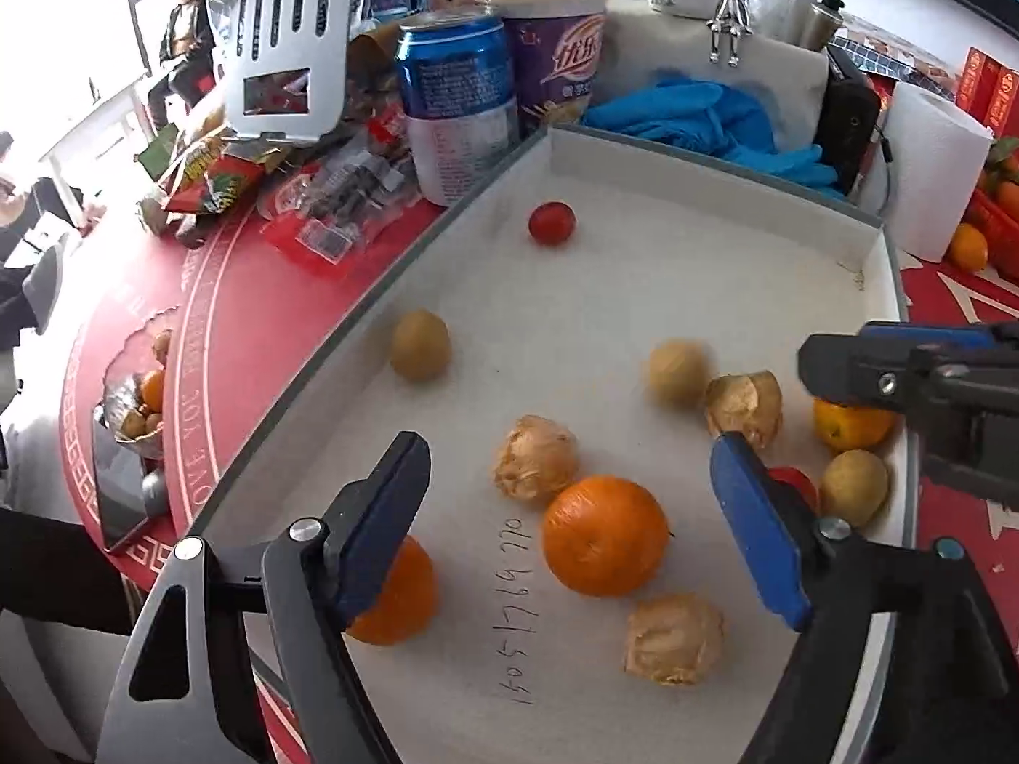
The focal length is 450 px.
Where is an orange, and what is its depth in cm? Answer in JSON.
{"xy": [606, 532], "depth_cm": 10.6}
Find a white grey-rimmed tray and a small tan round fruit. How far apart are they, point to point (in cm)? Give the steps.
White grey-rimmed tray: pixel (682, 243), depth ≈ 22.7 cm
Small tan round fruit: pixel (420, 345), depth ≈ 16.1 cm
Gap across the image ≈ 12.6 cm
Depth gap = 22.7 - 16.1 = 6.6 cm
Distance = √(gap across the image² + depth gap²) = √(12.6² + 6.6²) = 14.2 cm
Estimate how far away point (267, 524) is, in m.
0.126
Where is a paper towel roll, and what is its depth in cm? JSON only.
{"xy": [921, 129], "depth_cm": 18.6}
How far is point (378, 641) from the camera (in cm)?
9.3
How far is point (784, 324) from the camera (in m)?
0.192
